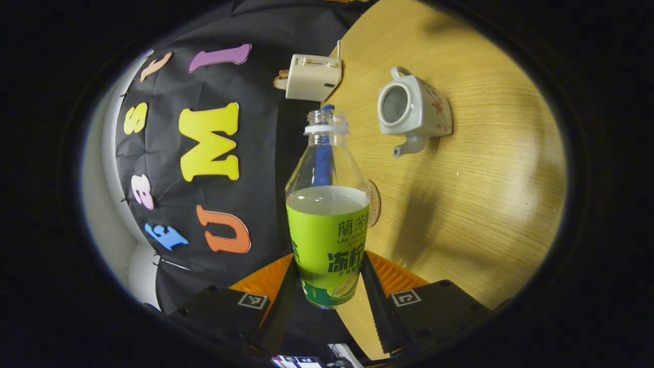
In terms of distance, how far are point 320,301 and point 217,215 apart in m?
0.669

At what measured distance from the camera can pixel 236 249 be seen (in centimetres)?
65.1

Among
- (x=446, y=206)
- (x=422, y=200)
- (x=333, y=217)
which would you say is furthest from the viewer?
(x=422, y=200)

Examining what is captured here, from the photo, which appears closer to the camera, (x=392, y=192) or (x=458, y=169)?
(x=458, y=169)

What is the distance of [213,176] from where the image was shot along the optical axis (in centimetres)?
52.8

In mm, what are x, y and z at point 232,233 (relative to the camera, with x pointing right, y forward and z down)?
(-433, 628, 237)

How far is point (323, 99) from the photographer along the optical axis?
0.455 m

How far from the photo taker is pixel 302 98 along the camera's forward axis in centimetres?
45.8

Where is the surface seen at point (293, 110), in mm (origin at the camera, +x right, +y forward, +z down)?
(-123, 526, -320)

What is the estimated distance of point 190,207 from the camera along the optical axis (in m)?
0.555

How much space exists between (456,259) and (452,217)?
5.6 cm

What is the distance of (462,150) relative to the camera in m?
0.123

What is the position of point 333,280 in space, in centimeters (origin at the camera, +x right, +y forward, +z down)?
(0.4, 10.2, 7.7)

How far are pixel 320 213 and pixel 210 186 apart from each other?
650 mm

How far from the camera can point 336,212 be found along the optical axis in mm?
90

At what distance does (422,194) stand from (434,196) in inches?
0.73

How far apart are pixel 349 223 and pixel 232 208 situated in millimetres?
640

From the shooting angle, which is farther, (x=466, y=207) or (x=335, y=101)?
(x=335, y=101)

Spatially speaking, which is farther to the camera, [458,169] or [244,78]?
[244,78]

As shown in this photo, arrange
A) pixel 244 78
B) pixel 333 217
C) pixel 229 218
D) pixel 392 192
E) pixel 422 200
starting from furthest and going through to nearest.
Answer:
pixel 229 218 > pixel 244 78 > pixel 392 192 > pixel 422 200 > pixel 333 217

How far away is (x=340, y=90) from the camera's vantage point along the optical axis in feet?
1.399

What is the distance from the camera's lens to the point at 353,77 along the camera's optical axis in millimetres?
344

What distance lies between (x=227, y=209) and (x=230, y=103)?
0.481m
